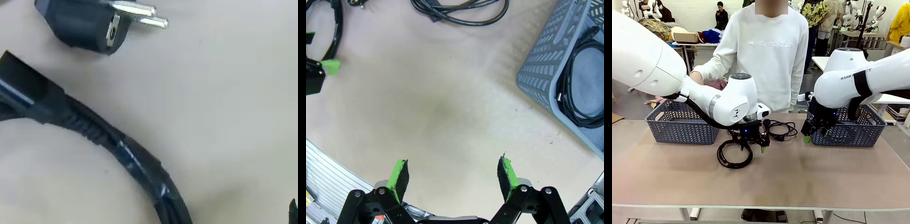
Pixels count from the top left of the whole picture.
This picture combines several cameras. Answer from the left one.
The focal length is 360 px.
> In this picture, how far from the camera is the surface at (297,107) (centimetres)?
17.1 centimetres
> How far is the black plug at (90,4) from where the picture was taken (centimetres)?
12.9 centimetres
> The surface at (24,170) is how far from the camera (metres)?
0.176 metres
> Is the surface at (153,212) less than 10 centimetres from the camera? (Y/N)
N
